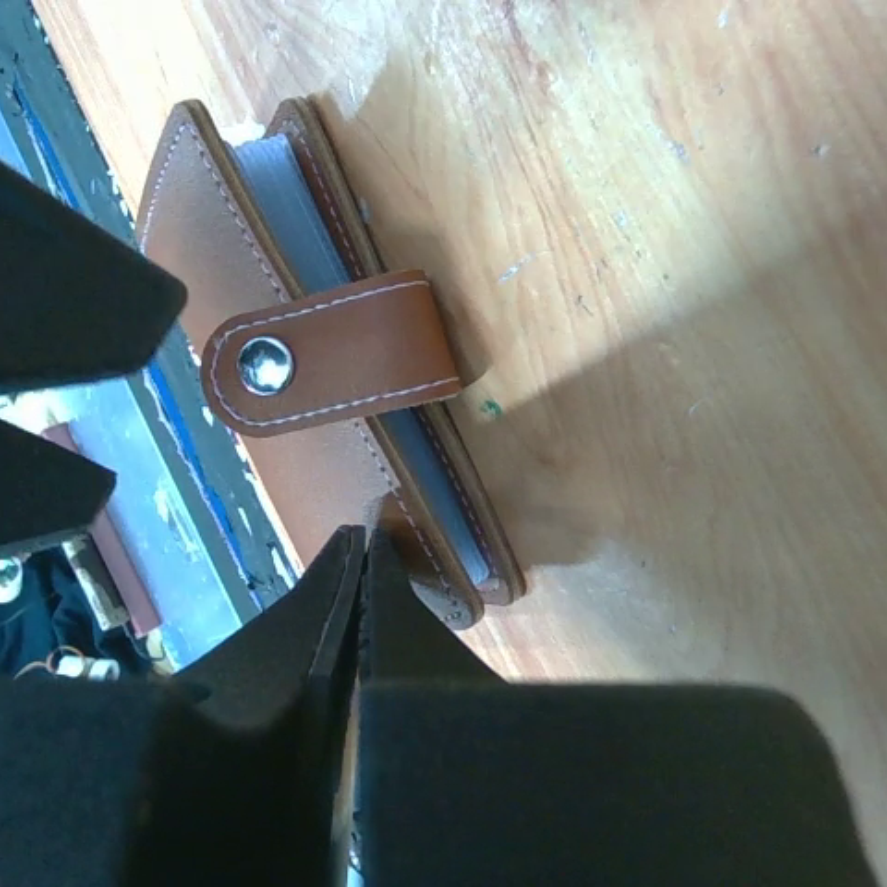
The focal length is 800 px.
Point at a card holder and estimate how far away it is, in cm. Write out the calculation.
Pixel: (313, 324)
Edges: (212, 411), (439, 316)
Size in pixels = √((439 − 212)² + (411 − 316)²) = 246 px
Physical size ≈ 4.0 cm
Distance = focal length × physical size ÷ size in pixels = 800 × 4.0 ÷ 246 = 13.0 cm
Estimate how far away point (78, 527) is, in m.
0.13
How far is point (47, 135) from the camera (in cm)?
34.5
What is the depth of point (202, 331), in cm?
17.6
